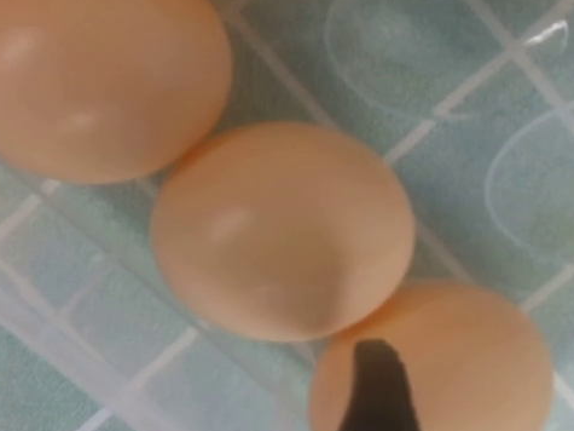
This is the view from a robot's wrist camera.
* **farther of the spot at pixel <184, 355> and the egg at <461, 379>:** the spot at pixel <184, 355>
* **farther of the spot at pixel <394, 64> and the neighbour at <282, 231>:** the spot at pixel <394, 64>
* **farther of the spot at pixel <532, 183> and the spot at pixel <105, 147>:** the spot at pixel <532, 183>
